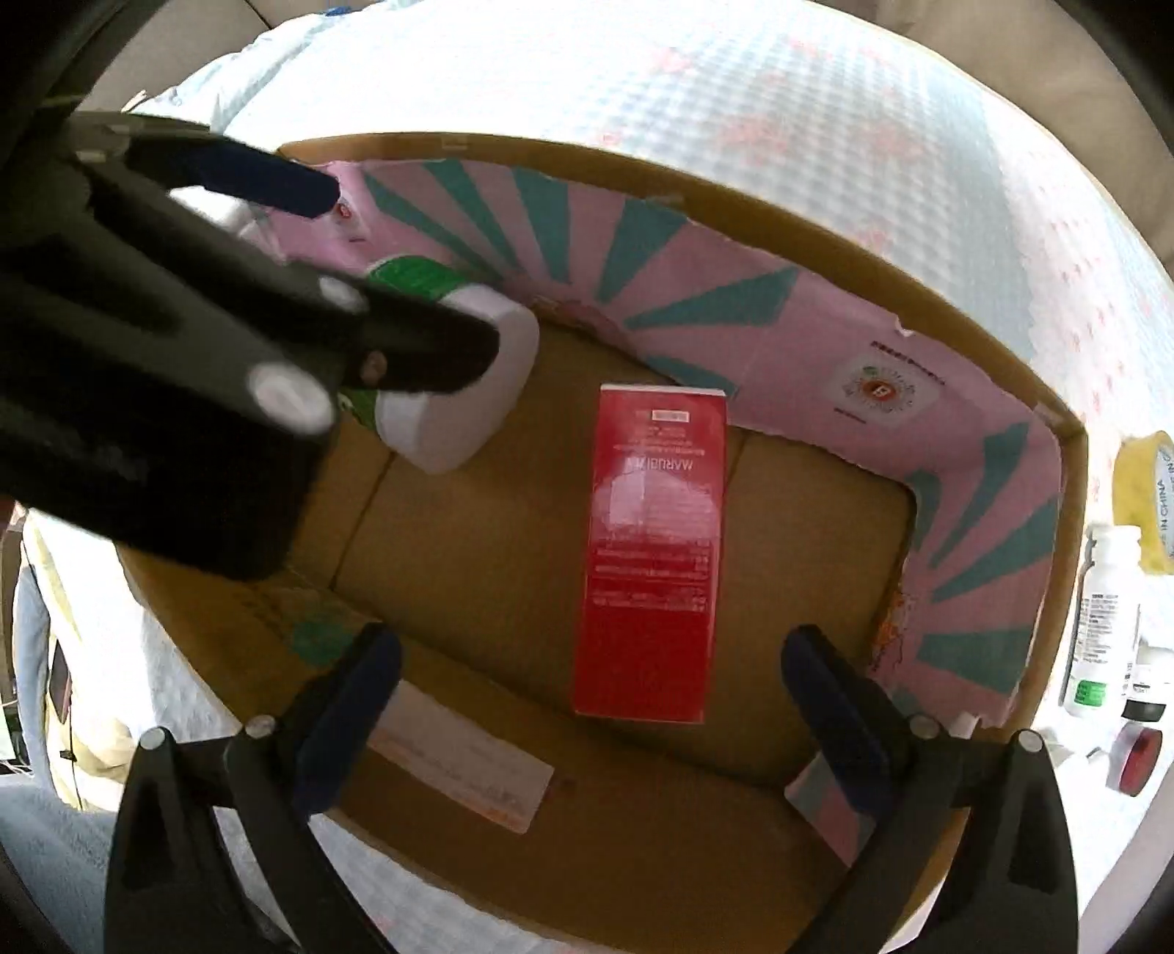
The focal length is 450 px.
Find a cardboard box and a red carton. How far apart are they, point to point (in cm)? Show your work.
Cardboard box: at (724, 209), depth ≈ 9.2 cm
Red carton: at (650, 551), depth ≈ 13.4 cm
Offset across the image ≈ 8.9 cm
Depth offset = 13.4 - 9.2 = 4.2 cm
Distance = √(offset across the image² + depth offset²) = √(8.9² + 4.2²) = 9.8 cm
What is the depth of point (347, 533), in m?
0.188
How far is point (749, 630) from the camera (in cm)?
16.4
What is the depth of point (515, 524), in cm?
17.9
